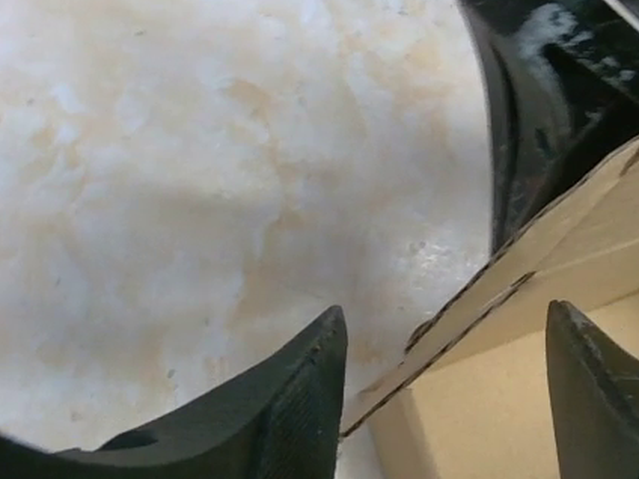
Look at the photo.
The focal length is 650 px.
The distance between the lens and pixel 198,329 is 25.2 cm.
The z-distance from the camera to pixel 219,270 is 25.9 cm.
Seen from the camera, pixel 217,155 lies at a depth of 26.9 cm.
Pixel 26,201 and pixel 198,329 sit about 7.3 cm from each other.
The distance between the lens and pixel 424,261 is 28.0 cm.
Measured in 3D, the distance from pixel 386,250 to pixel 219,270 is 6.8 cm.
